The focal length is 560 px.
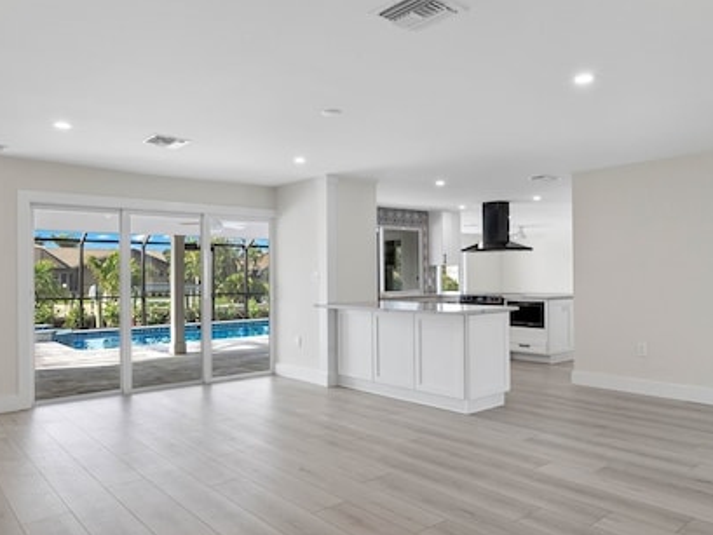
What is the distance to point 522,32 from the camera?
8.95 feet

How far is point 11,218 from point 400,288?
663 centimetres

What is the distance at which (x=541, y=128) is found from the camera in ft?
14.8

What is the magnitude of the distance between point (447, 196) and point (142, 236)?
14.3ft

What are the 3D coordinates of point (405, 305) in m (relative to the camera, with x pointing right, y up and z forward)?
(0.54, -0.42, 6.10)

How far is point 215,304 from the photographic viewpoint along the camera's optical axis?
23.0 feet

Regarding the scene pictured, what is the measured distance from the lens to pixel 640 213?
19.4ft

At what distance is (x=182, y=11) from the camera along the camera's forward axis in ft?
8.24

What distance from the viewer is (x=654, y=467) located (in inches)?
140

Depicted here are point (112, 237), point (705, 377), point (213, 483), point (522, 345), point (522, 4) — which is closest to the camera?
point (522, 4)

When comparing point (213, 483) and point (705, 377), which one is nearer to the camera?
point (213, 483)

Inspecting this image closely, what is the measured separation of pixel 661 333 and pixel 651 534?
3574 mm

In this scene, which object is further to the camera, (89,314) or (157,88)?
(89,314)

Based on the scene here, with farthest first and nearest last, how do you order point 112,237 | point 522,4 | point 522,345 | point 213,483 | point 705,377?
point 522,345
point 112,237
point 705,377
point 213,483
point 522,4

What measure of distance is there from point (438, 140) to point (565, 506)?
3.13 meters

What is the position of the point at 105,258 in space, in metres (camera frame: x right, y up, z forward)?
(-3.02, 0.10, 6.84)

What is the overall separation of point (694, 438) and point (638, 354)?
5.79 feet

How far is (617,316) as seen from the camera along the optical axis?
6.06 m

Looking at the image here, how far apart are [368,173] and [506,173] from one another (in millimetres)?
1613

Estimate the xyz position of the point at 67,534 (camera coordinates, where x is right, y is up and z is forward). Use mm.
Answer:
(-1401, -1295, 2724)

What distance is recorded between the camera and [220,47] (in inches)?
115

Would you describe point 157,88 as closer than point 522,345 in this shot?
Yes

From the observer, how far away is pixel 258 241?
7.38 m
